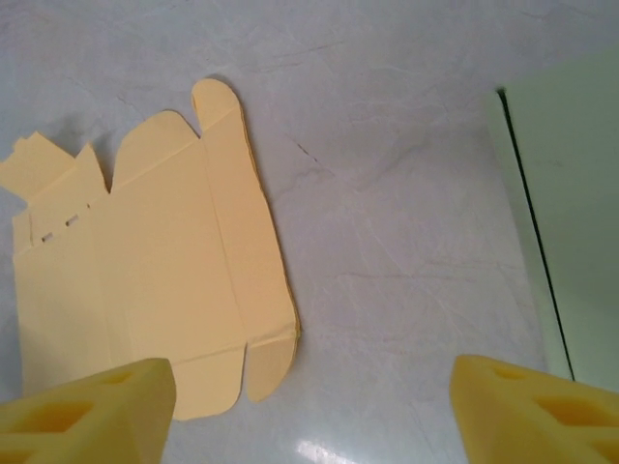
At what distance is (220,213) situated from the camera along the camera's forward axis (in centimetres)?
24.7

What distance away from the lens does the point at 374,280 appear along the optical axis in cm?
19.0

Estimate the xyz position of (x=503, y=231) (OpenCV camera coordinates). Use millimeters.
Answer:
(85, -1, 162)

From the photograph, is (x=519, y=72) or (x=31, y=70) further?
(x=31, y=70)

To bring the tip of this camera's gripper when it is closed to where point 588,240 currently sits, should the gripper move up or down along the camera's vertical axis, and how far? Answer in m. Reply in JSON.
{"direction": "up", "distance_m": 0.033}

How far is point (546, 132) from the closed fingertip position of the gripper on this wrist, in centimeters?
10.4

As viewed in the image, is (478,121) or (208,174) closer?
(478,121)

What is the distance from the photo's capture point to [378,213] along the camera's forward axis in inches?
7.52

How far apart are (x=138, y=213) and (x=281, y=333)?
0.155 meters

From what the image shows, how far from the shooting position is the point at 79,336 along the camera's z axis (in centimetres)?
32.4

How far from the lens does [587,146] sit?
11.3 cm

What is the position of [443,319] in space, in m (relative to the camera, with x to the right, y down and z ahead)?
(0.063, 0.039, 0.172)

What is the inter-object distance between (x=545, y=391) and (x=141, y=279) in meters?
0.272

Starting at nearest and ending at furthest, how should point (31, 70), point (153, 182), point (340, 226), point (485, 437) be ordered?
point (485, 437) → point (340, 226) → point (153, 182) → point (31, 70)

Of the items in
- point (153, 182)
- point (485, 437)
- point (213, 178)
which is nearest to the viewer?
point (485, 437)

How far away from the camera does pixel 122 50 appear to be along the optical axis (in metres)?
0.314

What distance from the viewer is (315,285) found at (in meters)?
0.208

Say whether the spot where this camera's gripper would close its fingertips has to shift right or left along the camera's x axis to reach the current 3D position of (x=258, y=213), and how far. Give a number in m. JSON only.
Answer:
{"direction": "left", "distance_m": 0.029}

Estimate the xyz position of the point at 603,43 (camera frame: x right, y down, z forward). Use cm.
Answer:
(11.6, -7.4, 14.7)

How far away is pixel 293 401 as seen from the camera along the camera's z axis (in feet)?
0.692

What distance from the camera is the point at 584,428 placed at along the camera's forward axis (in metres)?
0.059

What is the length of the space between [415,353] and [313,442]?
7.7cm

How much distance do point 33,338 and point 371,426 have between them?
0.346m

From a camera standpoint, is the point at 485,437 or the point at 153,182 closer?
the point at 485,437

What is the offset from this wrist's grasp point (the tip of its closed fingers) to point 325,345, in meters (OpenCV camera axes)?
(0.009, 0.025, 0.110)

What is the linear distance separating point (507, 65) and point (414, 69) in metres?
0.041

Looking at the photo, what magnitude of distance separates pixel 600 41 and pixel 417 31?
75mm
